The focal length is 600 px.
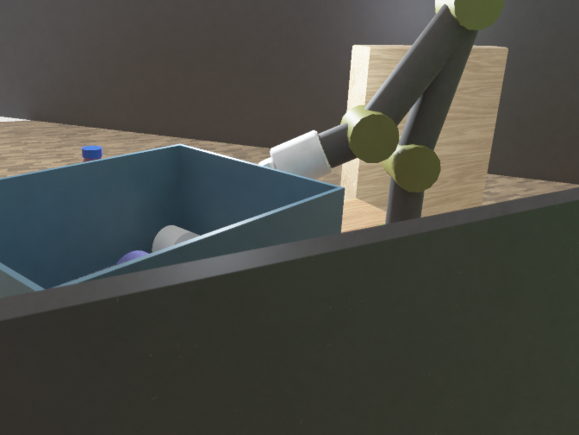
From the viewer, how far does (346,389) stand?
0.362 metres

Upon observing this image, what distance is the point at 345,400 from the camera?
365 mm

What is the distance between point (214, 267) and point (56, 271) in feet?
1.840

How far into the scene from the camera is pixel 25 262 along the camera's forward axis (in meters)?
0.742

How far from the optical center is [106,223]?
825 mm

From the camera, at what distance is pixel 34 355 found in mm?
247

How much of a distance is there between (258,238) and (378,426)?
10.72 inches

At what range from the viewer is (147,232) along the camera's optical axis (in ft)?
2.918

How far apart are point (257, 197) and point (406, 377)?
46.6cm

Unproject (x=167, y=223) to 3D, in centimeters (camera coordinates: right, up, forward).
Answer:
(-18.8, -0.9, 91.6)

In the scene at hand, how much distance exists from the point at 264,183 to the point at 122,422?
0.546 meters

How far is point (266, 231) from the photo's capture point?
0.629 metres

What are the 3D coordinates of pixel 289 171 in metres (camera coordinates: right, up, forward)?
(0.000, 0.068, 0.877)

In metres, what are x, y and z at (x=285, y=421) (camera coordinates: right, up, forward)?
(-0.002, -0.117, 0.342)

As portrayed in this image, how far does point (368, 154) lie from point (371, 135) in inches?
1.10

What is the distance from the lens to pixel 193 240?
548 mm

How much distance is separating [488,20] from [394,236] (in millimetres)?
616

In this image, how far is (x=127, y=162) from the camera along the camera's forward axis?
82.7cm
